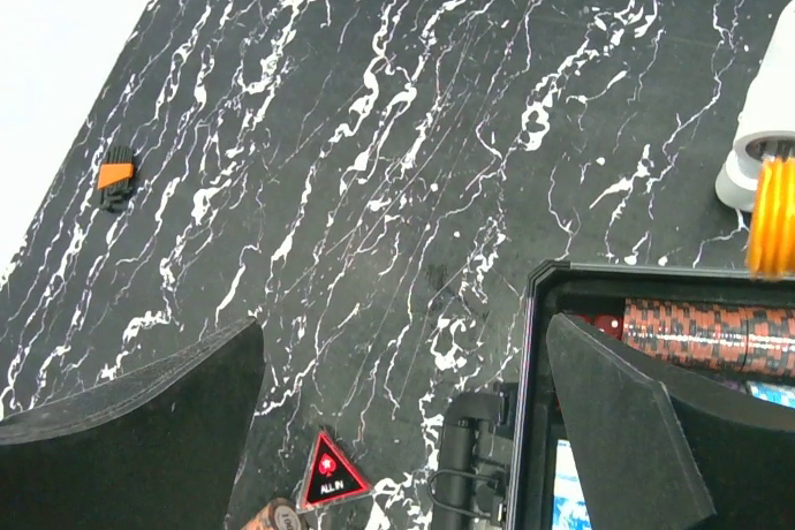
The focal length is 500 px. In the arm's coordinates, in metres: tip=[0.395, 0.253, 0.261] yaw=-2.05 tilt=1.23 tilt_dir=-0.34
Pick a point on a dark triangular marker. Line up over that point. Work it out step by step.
Dark triangular marker: pixel (335, 483)
Spot straight below the gripper: (517, 378)
Gap right in the picture: about -0.155 m
Gap up in the picture: about -0.069 m
Picture right, in the arm's axes = (cos(yaw), sin(yaw)) = (cos(-2.05), sin(-2.05)) = (-0.461, -0.887)
Picture up, in the arm's axes = (-sin(yaw), cos(yaw)) = (0.887, -0.461)
Move = gap right * picture right + gap up * picture up = -0.155 * (-0.461, -0.887) + (-0.069) * (0.887, -0.461) = (0.010, 0.169) m
New position = tip + move = (0.395, 0.253) + (0.010, 0.169) = (0.405, 0.422) m
Distance to move = sqrt(0.010^2 + 0.169^2) = 0.169 m
Lined up before moving (within 0.02 m)? 0.169 >= 0.02, so no
